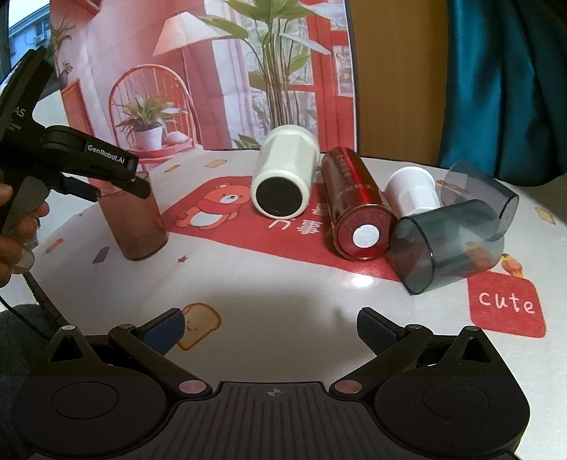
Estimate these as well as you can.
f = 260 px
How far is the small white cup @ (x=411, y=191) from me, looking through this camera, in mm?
235
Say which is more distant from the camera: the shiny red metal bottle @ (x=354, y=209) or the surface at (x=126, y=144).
surface at (x=126, y=144)
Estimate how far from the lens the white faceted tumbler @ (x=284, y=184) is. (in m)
0.278
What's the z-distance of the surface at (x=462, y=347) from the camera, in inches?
2.5
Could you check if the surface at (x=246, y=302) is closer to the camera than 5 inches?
no
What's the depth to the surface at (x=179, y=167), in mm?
551
